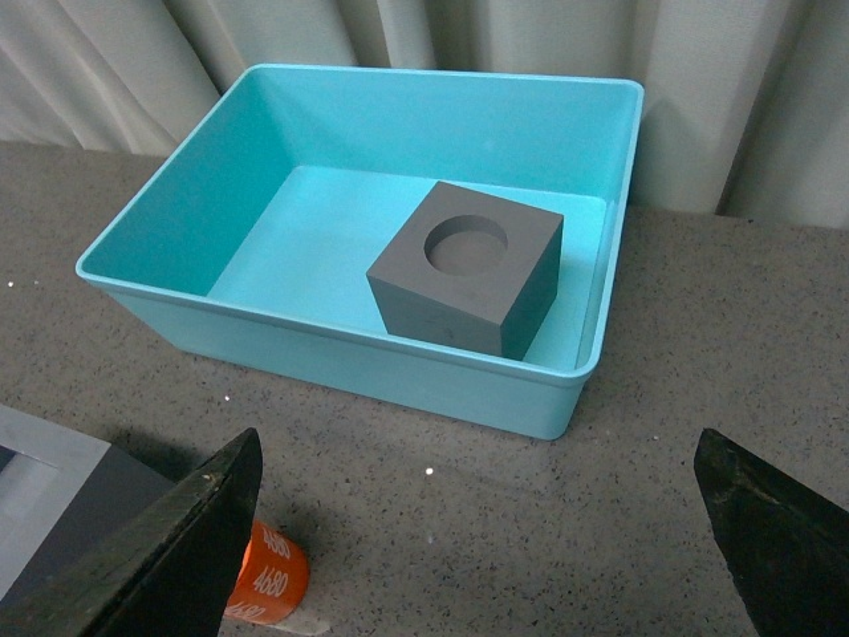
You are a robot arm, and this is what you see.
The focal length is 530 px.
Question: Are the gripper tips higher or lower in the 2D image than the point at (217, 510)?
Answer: higher

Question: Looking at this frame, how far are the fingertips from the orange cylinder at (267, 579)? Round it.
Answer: 8 in

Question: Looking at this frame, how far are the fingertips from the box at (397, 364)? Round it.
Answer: 8 in

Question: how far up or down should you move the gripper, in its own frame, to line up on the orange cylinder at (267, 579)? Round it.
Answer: down 6 in

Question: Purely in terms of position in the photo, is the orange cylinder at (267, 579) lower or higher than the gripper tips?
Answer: lower

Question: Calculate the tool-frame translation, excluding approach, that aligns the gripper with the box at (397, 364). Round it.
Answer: left 1 in / down 4 in

